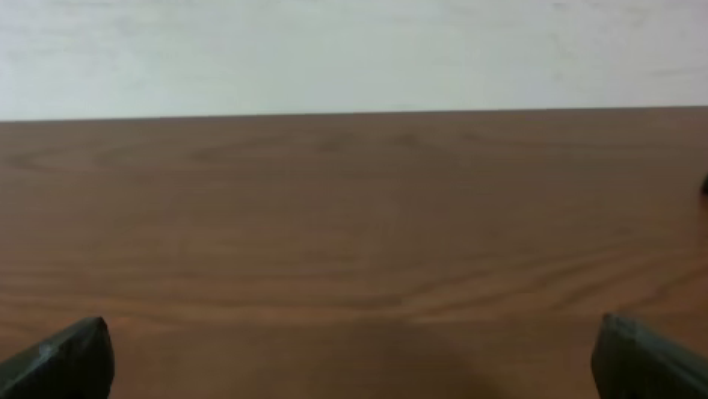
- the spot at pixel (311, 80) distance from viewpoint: 0.577 m
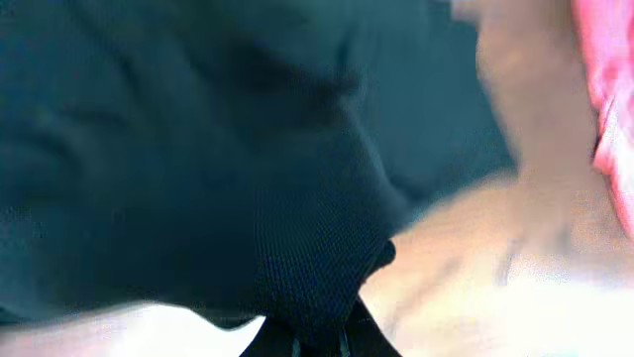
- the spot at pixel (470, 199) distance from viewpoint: 0.326 m
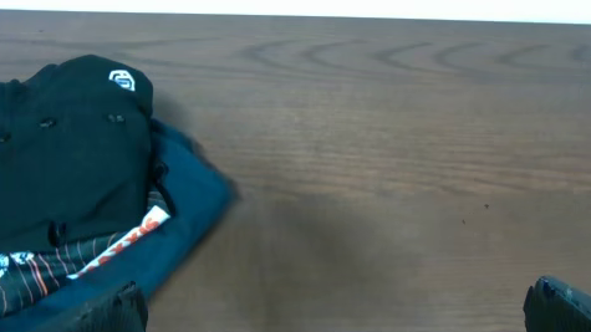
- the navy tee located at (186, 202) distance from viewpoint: 0.371 m
